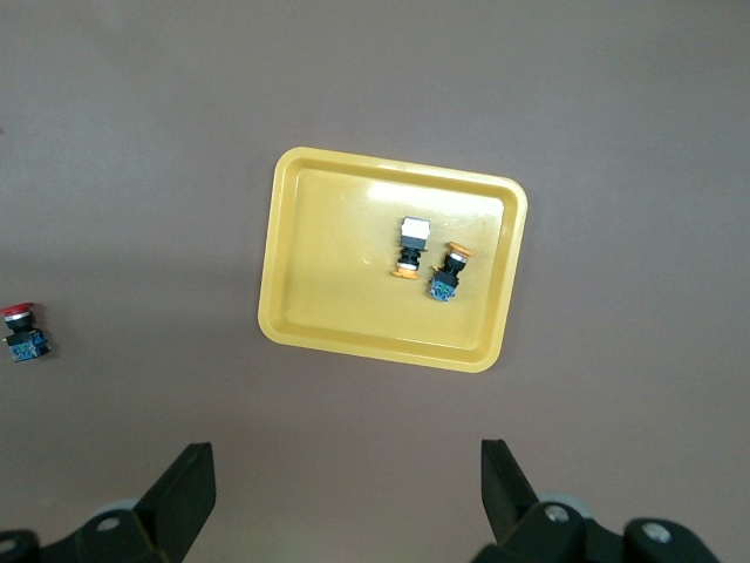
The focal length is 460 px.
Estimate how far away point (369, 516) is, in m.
0.680
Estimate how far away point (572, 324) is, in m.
0.630
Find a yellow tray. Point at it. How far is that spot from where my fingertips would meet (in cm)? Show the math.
Where the fingertips would meet: pixel (348, 448), depth ≈ 16.4 cm
Yellow tray: pixel (332, 296), depth ≈ 63.8 cm
Ahead = object depth − fingertip depth = 63.8 − 16.4 = 47.4 cm
Right of the fingertips ≈ -5.3 cm
Down from the fingertips ≈ -4.2 cm
Distance = √(ahead² + right² + down²) = √(47.4² + (-5.3)² + (-4.2)²) = 47.9 cm
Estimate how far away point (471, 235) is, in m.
0.620
